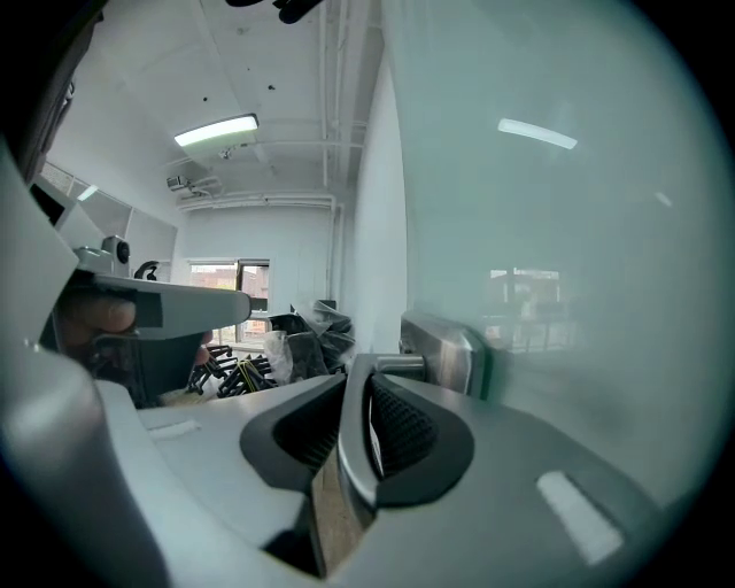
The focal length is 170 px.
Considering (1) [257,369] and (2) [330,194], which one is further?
(2) [330,194]

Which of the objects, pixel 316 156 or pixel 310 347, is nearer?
pixel 310 347

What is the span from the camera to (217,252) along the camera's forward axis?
9.863ft

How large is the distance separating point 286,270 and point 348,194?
6.527 feet

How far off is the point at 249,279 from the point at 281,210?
61.71 inches

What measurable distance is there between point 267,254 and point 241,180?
70.85 inches

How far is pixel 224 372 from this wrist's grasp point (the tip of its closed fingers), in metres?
2.175

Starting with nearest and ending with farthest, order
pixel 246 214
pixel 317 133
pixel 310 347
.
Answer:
pixel 310 347 → pixel 317 133 → pixel 246 214

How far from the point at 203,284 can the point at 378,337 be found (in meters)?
4.157

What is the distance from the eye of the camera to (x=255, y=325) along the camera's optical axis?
3221mm

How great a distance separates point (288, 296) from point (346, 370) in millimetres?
2069

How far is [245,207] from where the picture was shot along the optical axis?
3050mm

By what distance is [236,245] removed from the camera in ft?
10.057

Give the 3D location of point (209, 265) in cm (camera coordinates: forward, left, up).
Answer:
(308.7, 340.0, 57.7)

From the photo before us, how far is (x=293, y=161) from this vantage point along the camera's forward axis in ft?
9.710

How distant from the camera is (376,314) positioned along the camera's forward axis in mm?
1173

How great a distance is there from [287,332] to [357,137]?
9.689 ft

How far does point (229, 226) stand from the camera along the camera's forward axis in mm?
3024

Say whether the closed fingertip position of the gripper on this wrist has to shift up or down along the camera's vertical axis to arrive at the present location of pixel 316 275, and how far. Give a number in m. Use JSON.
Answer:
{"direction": "up", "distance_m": 0.375}

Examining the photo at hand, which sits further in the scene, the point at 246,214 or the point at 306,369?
the point at 246,214

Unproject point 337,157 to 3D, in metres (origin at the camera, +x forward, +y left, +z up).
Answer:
(2.664, 0.475, 2.417)

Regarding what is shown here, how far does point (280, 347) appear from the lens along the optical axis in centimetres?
130.4

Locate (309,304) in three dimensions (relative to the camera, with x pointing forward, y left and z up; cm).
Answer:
(124.6, 39.7, -9.6)

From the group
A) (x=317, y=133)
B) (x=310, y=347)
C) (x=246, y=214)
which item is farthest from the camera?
(x=246, y=214)

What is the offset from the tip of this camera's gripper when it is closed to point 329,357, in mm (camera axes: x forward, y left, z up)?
(1343, 294, -522)

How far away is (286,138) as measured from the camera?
2.246 m
